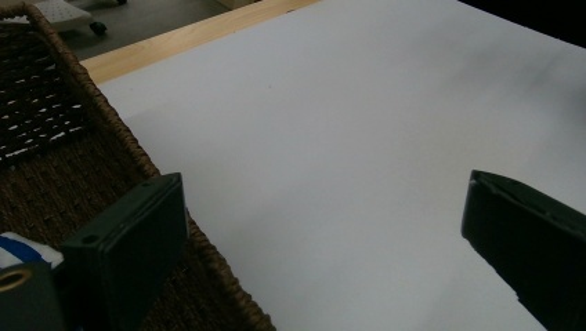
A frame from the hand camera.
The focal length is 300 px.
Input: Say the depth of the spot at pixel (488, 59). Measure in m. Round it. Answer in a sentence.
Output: The spot at pixel (488, 59) sits 0.43 meters from the camera.
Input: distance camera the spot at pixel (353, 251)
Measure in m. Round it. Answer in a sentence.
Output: From the viewpoint of this photo, the spot at pixel (353, 251) is 0.24 meters away.
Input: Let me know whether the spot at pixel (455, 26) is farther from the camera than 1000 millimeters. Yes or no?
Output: No.
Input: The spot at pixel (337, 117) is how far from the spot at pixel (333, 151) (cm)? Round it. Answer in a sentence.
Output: The distance of the spot at pixel (333, 151) from the spot at pixel (337, 117) is about 5 centimeters.
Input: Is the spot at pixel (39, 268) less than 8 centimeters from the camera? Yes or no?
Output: Yes.
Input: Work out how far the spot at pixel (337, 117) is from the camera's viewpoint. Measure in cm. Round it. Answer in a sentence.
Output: The range from the camera to the spot at pixel (337, 117) is 33 centimeters.
